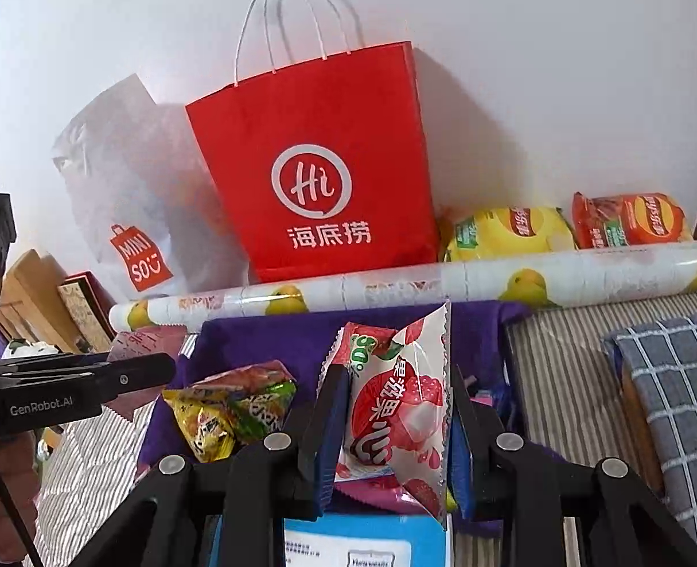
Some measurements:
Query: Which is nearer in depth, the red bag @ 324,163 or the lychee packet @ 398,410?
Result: the lychee packet
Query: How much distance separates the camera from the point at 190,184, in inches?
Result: roughly 15.6 in
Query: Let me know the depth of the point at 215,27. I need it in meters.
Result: roughly 0.332 m
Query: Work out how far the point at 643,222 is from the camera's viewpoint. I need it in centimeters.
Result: roughly 32.9 cm
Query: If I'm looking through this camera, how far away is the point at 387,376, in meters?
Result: roughly 0.112 m
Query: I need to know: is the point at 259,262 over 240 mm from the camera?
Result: yep
